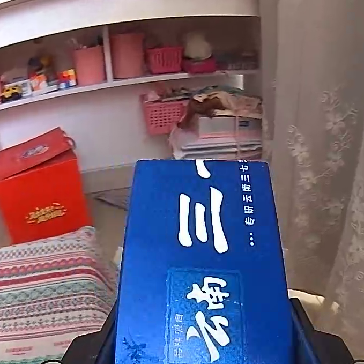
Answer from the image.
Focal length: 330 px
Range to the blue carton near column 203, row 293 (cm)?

10.1

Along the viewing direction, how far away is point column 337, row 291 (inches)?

17.5

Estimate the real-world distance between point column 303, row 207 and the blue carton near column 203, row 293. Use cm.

54.9

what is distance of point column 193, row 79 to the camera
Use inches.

45.8

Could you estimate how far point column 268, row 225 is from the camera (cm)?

11.7

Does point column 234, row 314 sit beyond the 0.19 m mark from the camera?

no

